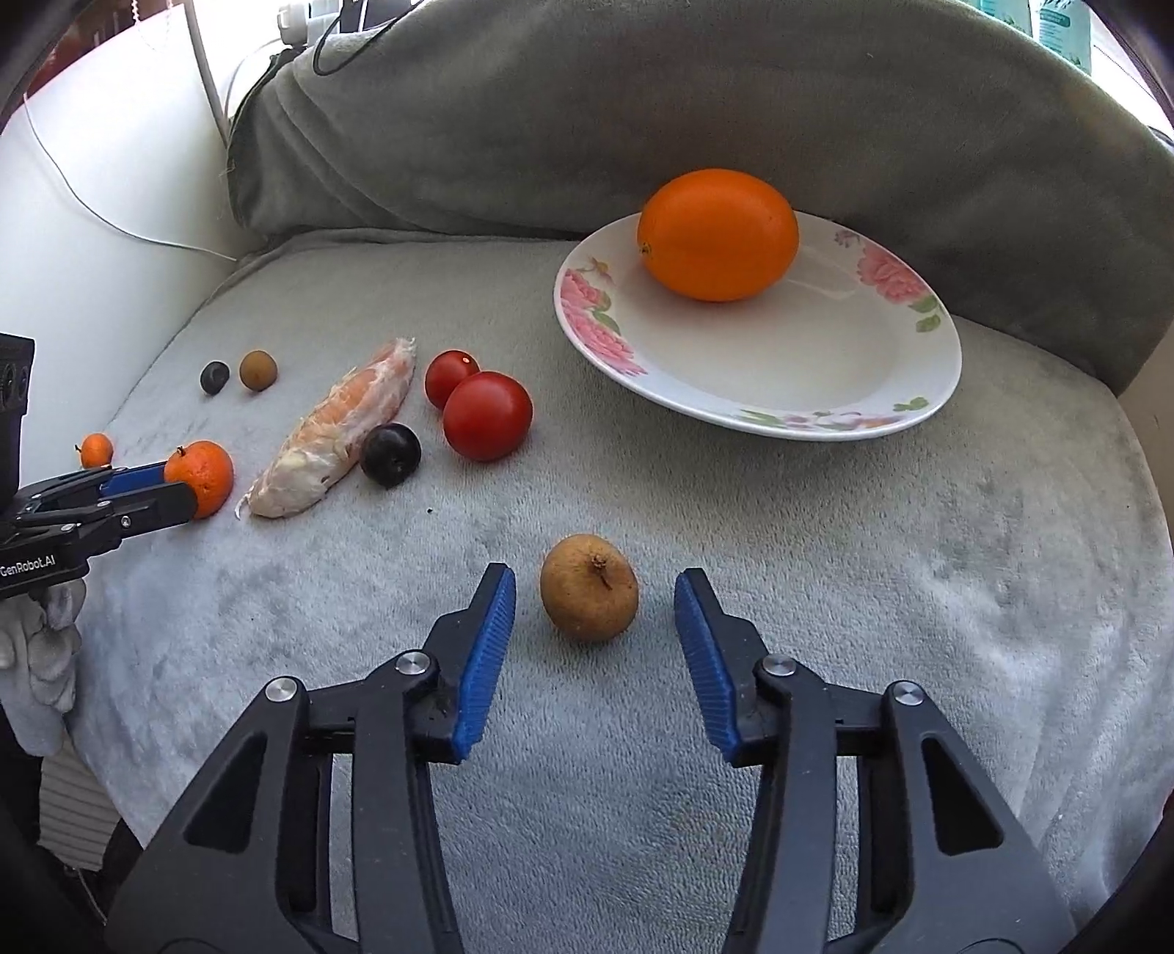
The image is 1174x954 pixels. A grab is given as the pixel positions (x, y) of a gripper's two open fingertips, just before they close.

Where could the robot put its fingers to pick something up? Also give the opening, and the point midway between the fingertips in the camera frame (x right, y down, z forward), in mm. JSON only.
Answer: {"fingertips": [[432, 476], [533, 380]], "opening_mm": 56, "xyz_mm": [-40, -15, 169]}

